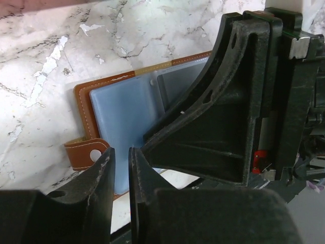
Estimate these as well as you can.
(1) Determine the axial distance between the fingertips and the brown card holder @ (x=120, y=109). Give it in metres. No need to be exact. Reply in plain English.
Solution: Estimated 0.05 m.
